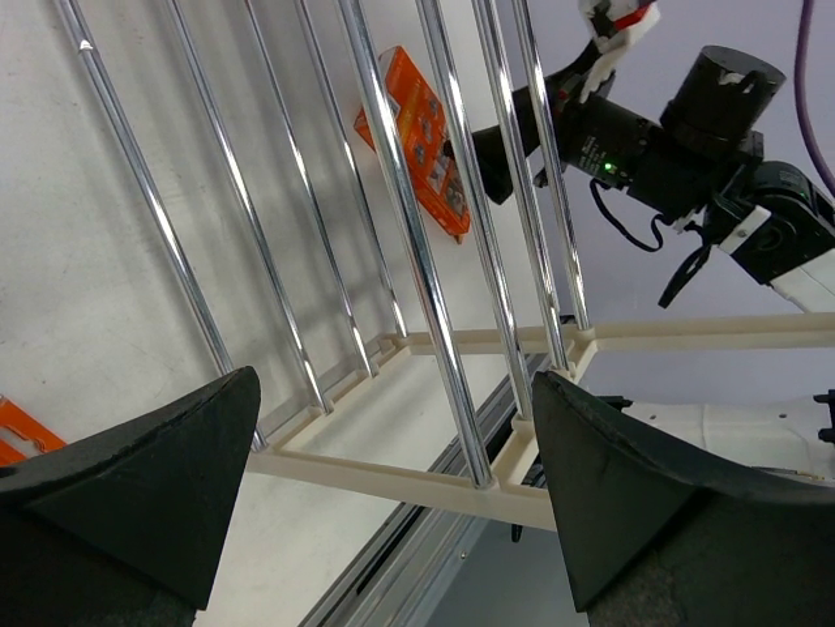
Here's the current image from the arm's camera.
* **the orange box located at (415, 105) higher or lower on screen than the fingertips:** higher
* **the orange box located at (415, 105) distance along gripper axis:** 391 millimeters
